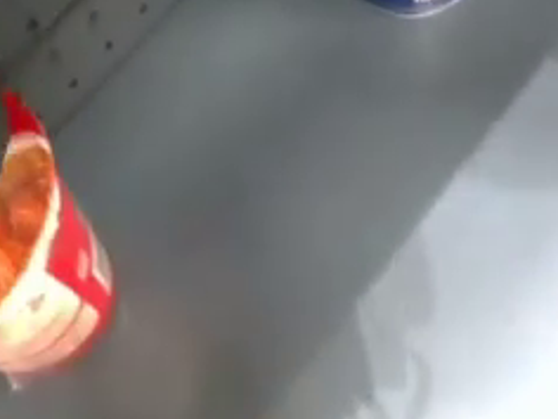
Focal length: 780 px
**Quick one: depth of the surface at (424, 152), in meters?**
0.319 m

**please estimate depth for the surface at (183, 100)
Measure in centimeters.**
34.1 cm

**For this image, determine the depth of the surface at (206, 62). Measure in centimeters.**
34.7 cm

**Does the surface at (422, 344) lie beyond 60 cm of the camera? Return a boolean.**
false

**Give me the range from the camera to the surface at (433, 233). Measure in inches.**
12.1 in

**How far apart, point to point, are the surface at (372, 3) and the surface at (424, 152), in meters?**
0.078 m

